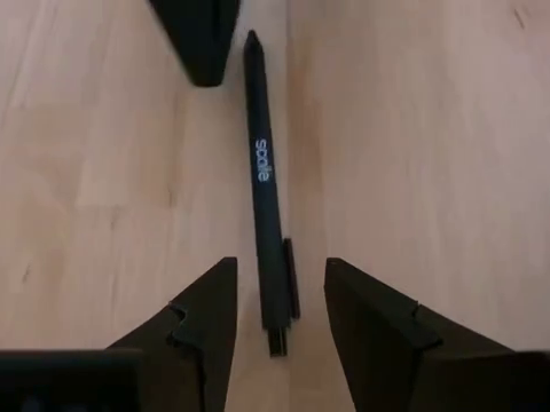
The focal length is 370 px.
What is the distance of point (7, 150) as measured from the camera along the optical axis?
16.4 cm

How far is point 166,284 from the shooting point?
5.48 inches

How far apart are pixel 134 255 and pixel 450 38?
170 mm

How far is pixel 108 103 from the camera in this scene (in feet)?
0.561

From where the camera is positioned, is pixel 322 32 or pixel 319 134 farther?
pixel 322 32

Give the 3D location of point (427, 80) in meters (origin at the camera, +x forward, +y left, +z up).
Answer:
(0.168, -0.067, 0.055)

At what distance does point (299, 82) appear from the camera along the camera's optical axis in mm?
170

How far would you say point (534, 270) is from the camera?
0.137 m

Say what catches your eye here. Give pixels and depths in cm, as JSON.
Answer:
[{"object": "black pen", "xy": [265, 172], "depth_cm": 15.0}]

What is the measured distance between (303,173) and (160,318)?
99 millimetres

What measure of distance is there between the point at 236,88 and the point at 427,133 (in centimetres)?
8.5

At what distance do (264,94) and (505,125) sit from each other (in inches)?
3.98

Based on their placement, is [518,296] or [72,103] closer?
[518,296]

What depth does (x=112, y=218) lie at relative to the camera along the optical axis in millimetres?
150

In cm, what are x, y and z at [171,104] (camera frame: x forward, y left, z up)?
(16.9, 4.8, 4.7)

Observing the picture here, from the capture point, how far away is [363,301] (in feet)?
0.261

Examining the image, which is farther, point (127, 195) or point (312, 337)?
point (127, 195)

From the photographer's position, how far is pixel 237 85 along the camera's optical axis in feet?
0.563
